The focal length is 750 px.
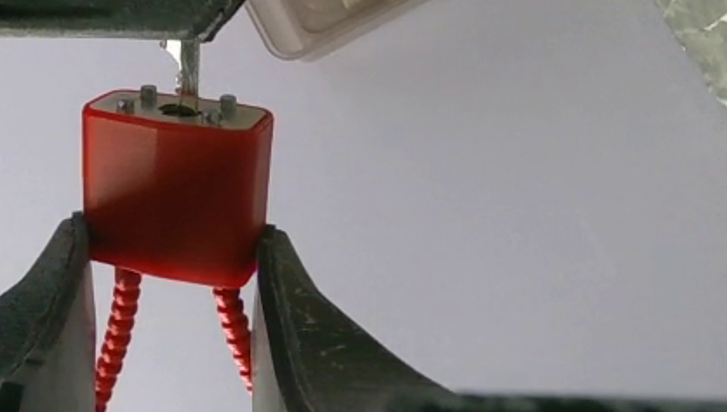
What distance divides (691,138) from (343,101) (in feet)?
1.013

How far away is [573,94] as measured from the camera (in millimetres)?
733

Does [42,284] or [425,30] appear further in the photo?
[425,30]

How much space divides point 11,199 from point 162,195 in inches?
25.76

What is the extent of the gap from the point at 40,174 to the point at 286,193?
0.804ft

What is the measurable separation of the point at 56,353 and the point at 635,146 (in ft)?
2.314

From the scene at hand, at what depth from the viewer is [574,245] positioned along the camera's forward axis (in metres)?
0.726

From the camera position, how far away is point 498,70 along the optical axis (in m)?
0.737

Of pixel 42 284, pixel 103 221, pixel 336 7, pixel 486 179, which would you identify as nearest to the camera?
pixel 42 284

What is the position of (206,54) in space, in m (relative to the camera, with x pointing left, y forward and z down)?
(0.161, 0.750, -0.155)

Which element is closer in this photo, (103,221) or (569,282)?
(103,221)

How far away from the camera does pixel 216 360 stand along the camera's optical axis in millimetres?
701

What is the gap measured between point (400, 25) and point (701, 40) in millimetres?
255

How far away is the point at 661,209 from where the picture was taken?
72.4 centimetres

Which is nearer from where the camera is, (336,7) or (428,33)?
(336,7)

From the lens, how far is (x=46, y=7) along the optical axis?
0.119m

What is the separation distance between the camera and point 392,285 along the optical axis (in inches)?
28.77

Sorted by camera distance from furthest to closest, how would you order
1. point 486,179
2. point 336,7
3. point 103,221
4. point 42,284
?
point 486,179 > point 336,7 > point 103,221 > point 42,284

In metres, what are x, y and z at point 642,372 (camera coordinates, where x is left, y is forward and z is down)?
(-0.237, 0.719, 0.144)

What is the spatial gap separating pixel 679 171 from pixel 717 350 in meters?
0.156

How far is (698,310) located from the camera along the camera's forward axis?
0.719 metres

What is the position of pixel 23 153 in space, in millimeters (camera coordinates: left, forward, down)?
(339, 705, -51)

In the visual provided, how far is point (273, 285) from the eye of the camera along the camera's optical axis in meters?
0.108
